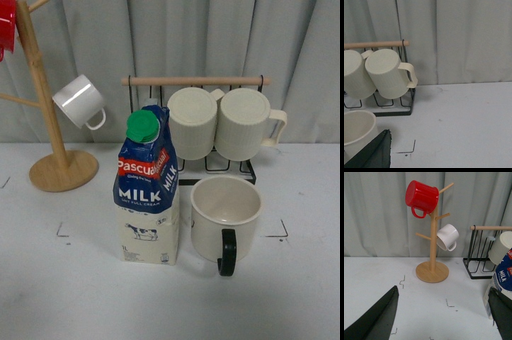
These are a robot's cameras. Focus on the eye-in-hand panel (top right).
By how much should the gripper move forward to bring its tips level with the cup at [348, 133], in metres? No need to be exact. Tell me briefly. Along the tool axis, the cup at [348, 133] sits beyond the tool tip by 0.23 m.
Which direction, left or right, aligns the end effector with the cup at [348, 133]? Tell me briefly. Relative to my fingers, the cup at [348, 133] is on my left.
